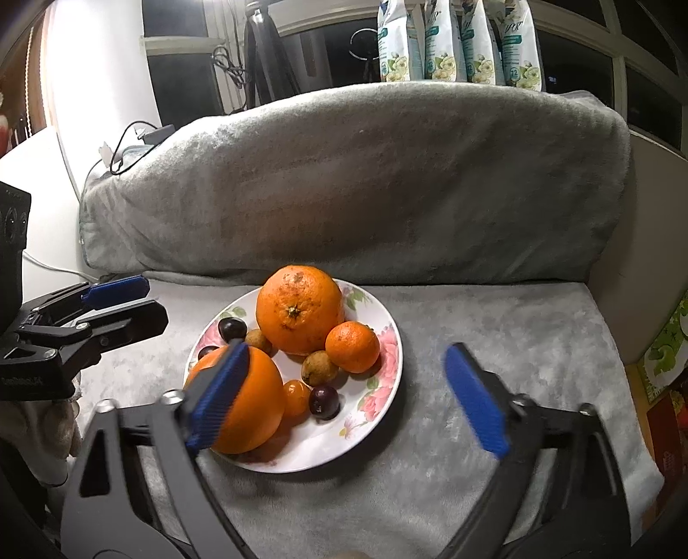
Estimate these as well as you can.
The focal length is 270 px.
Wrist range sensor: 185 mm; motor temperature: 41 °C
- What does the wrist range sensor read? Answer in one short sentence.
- The wrist range sensor reads 185 mm.
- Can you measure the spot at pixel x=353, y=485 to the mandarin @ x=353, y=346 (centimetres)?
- 10 cm
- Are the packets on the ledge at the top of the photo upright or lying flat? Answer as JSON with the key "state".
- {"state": "upright"}
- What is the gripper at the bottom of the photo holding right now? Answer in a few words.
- Nothing, its jaws are open.
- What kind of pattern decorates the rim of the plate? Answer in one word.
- Floral
